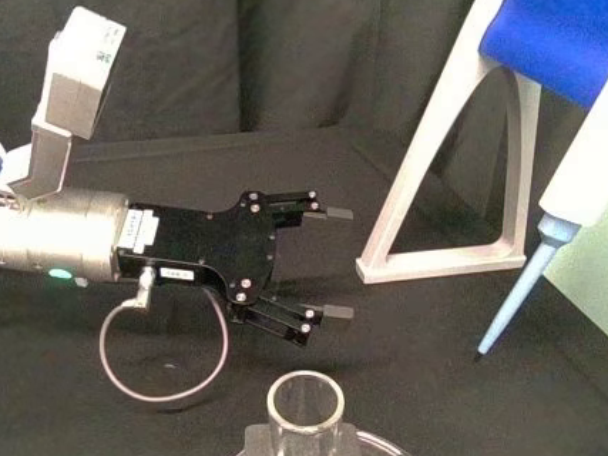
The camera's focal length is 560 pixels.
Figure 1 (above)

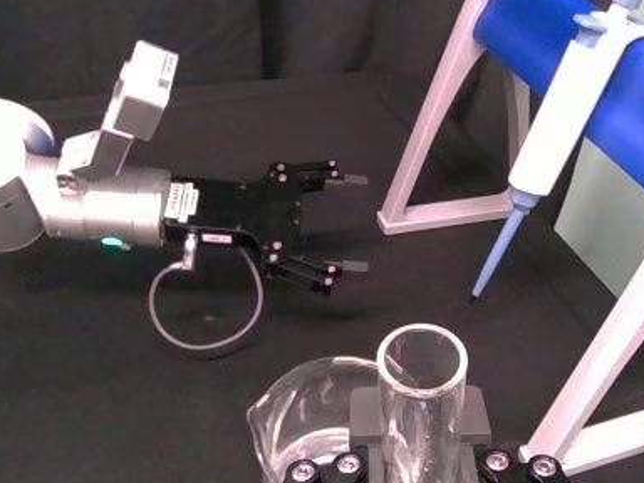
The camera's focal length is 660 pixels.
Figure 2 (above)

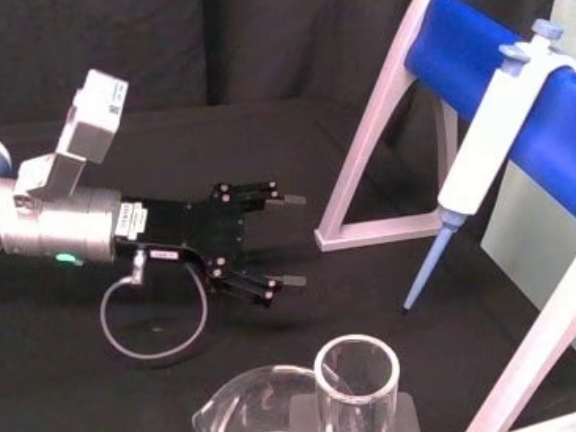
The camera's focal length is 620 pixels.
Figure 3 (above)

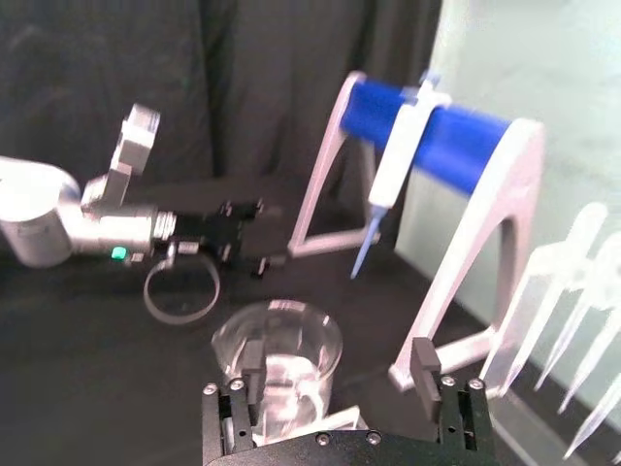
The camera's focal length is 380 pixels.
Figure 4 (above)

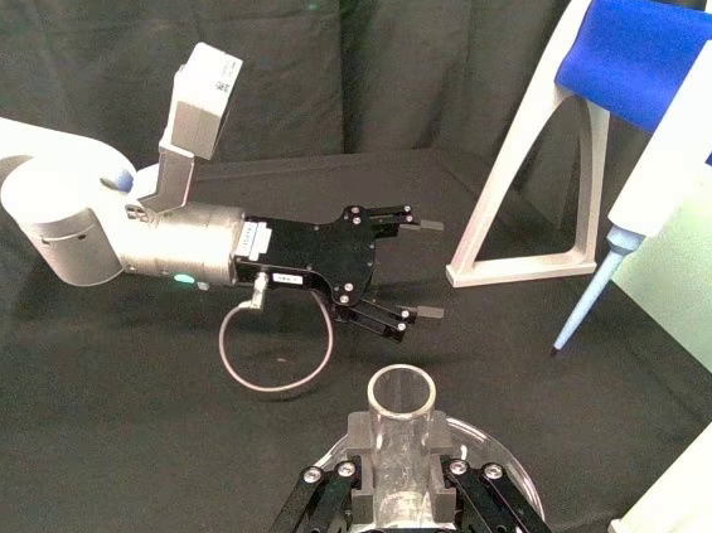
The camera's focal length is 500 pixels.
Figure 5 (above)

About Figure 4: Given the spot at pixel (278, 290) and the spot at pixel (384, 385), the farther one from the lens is the spot at pixel (278, 290).
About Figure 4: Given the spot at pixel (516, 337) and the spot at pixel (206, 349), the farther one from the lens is the spot at pixel (206, 349).
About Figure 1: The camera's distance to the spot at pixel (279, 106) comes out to 78 cm.
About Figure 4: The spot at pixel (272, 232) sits 68 cm from the camera.
